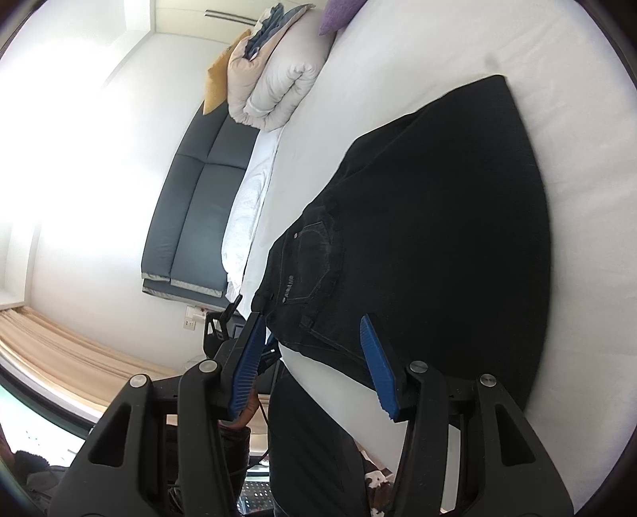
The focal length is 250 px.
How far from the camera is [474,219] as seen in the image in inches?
4.94

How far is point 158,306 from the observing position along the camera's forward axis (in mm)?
1476

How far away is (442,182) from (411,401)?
146 millimetres

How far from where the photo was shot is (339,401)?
0.770 ft

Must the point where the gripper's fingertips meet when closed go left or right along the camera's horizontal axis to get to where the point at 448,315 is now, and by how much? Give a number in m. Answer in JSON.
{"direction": "right", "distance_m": 0.081}

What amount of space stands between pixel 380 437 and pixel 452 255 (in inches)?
6.29

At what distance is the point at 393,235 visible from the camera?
19.3 centimetres

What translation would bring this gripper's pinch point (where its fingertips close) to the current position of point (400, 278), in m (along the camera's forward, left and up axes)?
(0.048, -0.063, 0.025)

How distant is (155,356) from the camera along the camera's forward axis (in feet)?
4.757

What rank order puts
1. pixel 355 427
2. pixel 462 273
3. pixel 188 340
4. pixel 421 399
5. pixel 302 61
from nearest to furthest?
1. pixel 421 399
2. pixel 462 273
3. pixel 355 427
4. pixel 302 61
5. pixel 188 340

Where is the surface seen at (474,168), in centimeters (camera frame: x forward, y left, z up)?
(12.6, -10.3, 6.1)

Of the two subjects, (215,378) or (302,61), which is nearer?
(215,378)

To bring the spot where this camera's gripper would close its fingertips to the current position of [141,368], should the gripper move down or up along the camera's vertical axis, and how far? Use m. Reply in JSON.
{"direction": "down", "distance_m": 0.669}

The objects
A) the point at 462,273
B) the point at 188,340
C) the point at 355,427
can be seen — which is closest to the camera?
the point at 462,273

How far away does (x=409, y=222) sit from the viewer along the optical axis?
178mm

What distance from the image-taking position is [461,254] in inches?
5.21

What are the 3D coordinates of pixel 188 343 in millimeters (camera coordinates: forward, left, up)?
(1551, 919, -591)

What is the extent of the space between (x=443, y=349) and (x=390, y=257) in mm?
87

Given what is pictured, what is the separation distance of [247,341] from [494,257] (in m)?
0.133

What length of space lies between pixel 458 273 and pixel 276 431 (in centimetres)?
35.5

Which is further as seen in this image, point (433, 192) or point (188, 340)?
point (188, 340)

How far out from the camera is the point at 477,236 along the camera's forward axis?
0.123 meters

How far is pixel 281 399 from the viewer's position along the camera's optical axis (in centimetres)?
34.3

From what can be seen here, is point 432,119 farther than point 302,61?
No

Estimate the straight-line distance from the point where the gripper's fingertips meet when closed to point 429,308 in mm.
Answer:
76

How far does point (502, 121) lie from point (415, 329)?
15.5 cm

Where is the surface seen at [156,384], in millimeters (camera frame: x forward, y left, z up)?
(64, 55, -42)
